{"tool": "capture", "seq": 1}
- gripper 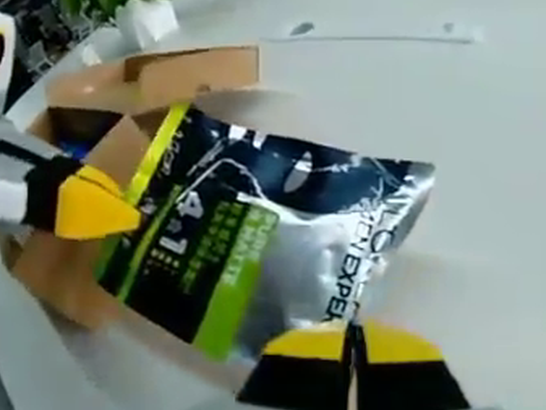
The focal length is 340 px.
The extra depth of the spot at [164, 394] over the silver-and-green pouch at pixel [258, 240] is 2.7cm.
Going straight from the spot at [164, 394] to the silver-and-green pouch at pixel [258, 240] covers 12.8cm.
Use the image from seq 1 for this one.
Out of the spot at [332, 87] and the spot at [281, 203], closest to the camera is the spot at [281, 203].
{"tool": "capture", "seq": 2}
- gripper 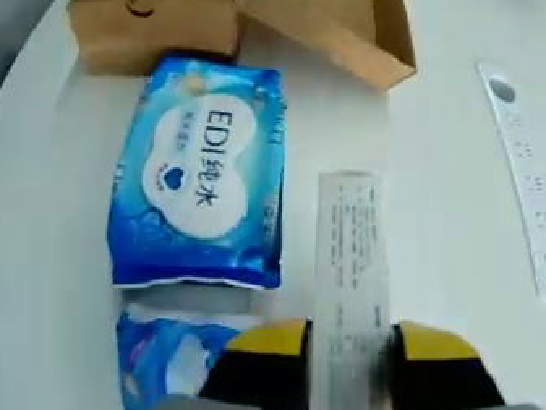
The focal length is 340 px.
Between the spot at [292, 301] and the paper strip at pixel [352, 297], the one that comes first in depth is the paper strip at pixel [352, 297].
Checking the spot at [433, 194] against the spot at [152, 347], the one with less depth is the spot at [152, 347].
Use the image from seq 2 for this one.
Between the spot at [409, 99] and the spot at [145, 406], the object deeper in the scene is the spot at [409, 99].
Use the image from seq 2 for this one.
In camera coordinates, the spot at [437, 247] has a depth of 25.5cm.
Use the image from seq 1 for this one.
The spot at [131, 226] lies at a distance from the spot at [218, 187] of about 5.2cm.
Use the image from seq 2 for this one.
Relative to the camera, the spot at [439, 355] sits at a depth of 8.2cm.
